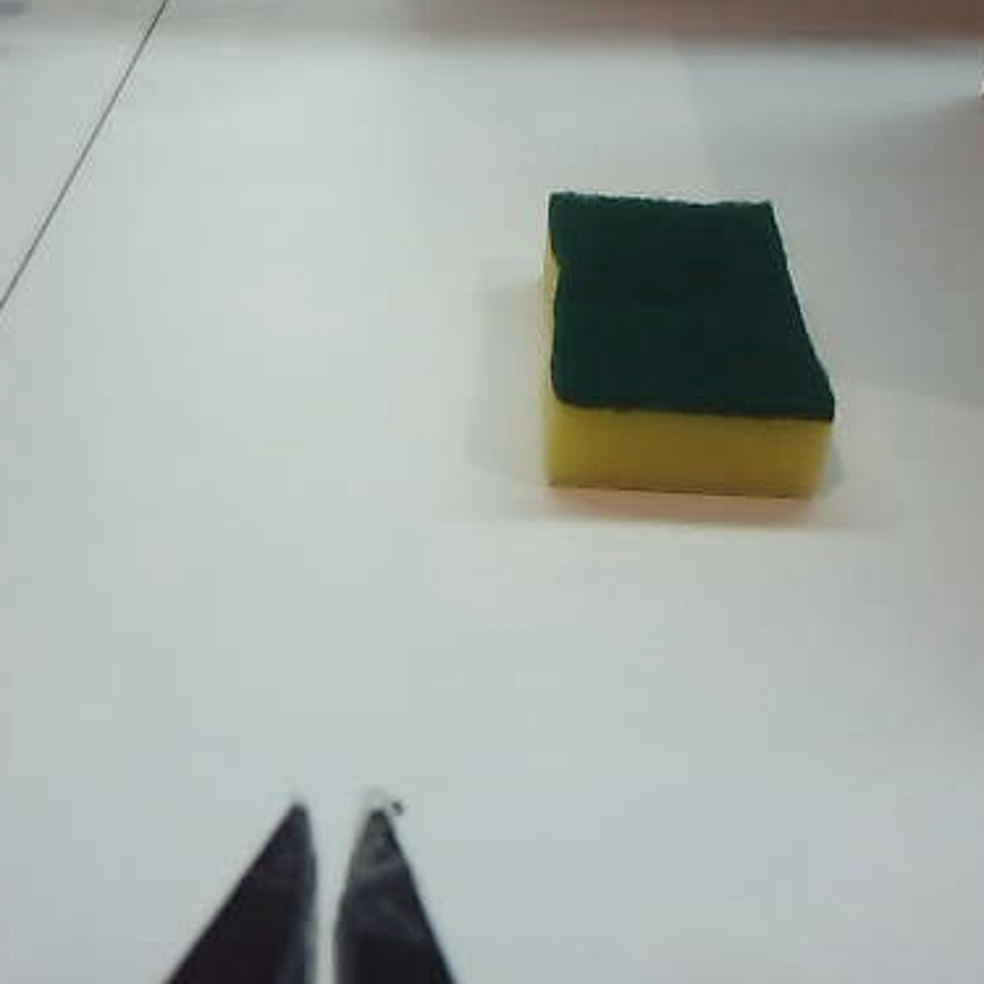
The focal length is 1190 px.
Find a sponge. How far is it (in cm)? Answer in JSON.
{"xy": [688, 387], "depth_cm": 29.9}
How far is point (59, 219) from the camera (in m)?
0.416
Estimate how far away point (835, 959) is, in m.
0.214
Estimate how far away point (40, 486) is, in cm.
30.8
